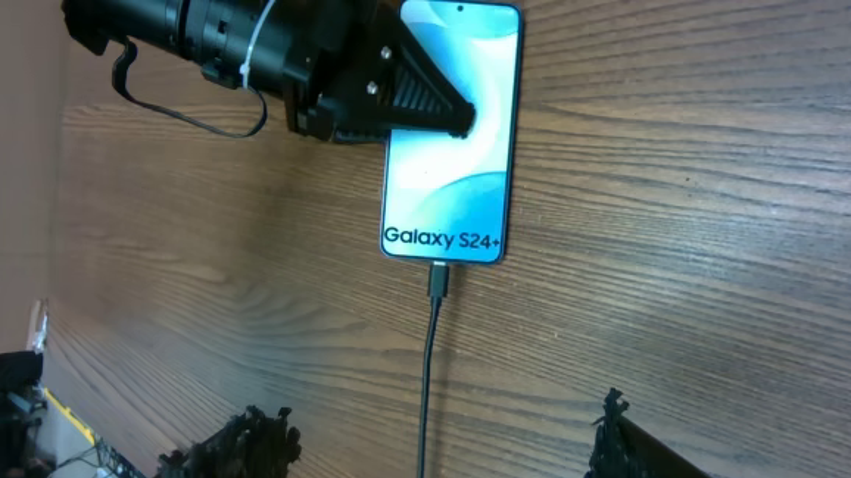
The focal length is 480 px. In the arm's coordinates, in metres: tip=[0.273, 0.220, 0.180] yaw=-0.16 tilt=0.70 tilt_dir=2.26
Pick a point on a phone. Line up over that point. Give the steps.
Phone: pixel (445, 196)
Where the gripper would land: (635, 332)
Gap right in the picture ≈ -0.111 m
Gap up in the picture ≈ 0.079 m
Picture right, in the arm's axes = (cos(yaw), sin(yaw)) = (cos(-0.16), sin(-0.16)) = (0.987, -0.159)
Picture up, in the arm's axes = (-sin(yaw), cos(yaw)) = (0.159, 0.987)
Move = gap right * picture right + gap up * picture up = -0.111 * (0.987, -0.159) + 0.079 * (0.159, 0.987) = (-0.097, 0.096) m
Goal = tip + move = (0.273, 0.220) + (-0.097, 0.096) = (0.176, 0.316) m
Length of the move = sqrt((-0.097)^2 + 0.096^2) = 0.136 m
Lined up already (within 0.02 m)? 0.136 >= 0.02, so no
